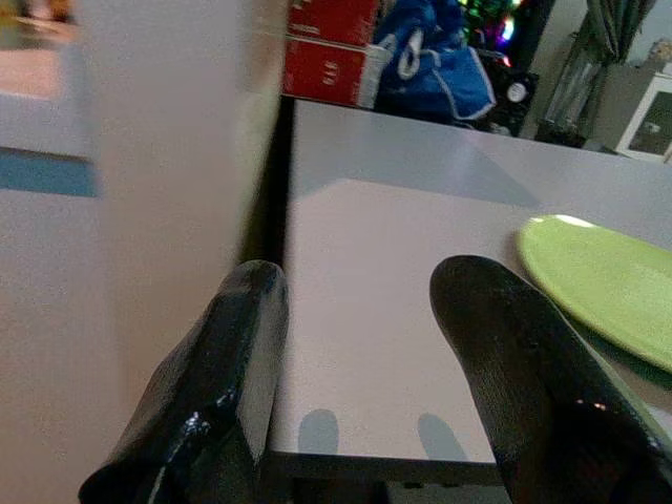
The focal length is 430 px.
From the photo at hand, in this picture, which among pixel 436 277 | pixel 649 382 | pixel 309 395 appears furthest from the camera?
pixel 649 382

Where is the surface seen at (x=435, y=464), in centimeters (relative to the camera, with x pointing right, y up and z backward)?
(4.4, -9.6, -18.6)

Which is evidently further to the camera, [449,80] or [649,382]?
[449,80]

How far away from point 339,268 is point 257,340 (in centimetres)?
24.3

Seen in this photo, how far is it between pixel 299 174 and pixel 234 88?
197 millimetres

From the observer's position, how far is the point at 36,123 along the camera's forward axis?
276 mm

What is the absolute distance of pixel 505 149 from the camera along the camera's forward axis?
2.497 ft

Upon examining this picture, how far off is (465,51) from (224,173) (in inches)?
34.07

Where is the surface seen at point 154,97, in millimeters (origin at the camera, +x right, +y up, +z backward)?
(-114, 94, -268)

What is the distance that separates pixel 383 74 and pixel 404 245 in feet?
2.250

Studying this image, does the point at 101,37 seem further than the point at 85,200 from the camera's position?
No

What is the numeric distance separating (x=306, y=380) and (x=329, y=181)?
0.925 ft

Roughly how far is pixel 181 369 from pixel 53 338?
0.413 meters

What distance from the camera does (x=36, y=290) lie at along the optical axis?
36.3 cm

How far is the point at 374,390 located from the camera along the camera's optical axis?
21.6 cm

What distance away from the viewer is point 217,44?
0.827ft

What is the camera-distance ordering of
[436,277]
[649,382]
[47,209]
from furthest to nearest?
[47,209] → [649,382] → [436,277]

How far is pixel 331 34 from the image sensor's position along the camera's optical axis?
83.2cm

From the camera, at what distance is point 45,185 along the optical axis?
308 mm

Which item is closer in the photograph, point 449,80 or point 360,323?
point 360,323

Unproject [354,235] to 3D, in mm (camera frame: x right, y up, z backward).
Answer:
(16, 8, -362)

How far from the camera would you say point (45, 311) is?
0.375 meters

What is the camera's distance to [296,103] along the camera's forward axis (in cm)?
76.6
